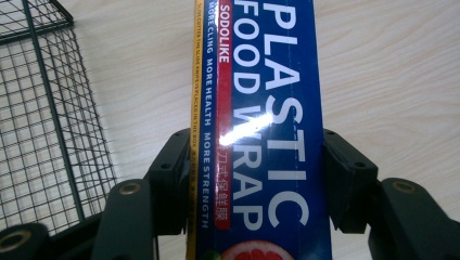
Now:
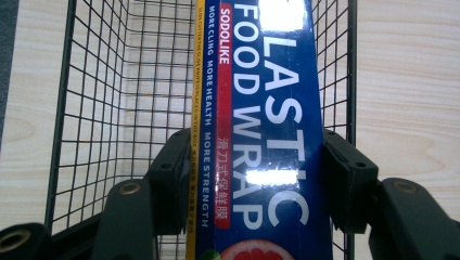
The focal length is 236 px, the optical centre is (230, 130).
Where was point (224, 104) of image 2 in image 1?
moved
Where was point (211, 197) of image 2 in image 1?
moved
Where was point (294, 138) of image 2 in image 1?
moved
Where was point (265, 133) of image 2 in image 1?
moved
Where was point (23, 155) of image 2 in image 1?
out of view
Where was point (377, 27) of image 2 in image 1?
[172, 96]
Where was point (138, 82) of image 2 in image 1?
out of view
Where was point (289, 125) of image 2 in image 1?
moved
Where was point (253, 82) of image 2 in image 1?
moved
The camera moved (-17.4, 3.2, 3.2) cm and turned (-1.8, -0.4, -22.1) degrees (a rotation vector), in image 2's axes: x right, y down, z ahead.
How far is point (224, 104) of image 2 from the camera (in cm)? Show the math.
In image 1: it moved, so can't triangulate
Depth by eye ≈ 8.9 cm
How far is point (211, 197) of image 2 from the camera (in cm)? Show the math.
In image 1: it moved, so can't triangulate
Depth by eye ≈ 8.1 cm
